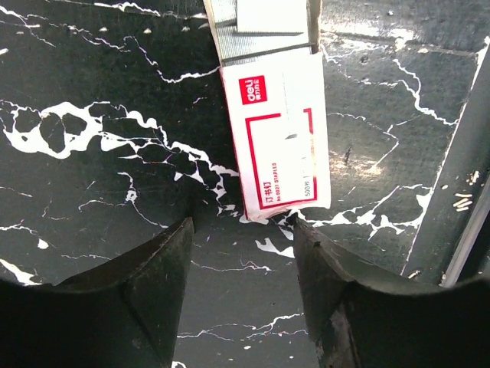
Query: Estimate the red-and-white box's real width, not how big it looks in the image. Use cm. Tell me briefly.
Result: Close to 3.9 centimeters.
